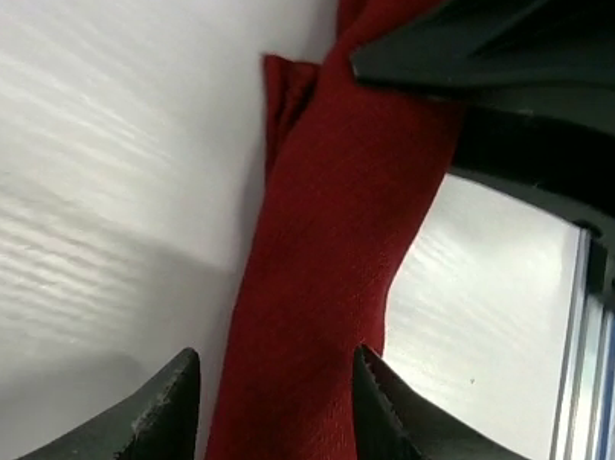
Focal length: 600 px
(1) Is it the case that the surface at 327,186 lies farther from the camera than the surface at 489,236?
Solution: No.
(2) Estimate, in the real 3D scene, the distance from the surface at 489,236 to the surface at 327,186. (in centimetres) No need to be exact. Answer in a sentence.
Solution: My estimate is 14 centimeters.
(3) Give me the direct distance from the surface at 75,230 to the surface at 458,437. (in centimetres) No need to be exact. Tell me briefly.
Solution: Approximately 10 centimeters.
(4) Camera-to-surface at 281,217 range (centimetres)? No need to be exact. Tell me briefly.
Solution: Depth: 18 centimeters.
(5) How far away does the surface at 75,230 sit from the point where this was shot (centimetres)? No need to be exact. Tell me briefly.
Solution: Around 15 centimeters.
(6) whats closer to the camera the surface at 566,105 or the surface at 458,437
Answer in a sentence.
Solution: It looks like the surface at 458,437 is nearer.
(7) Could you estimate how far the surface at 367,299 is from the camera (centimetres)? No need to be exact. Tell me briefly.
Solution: 18 centimeters.
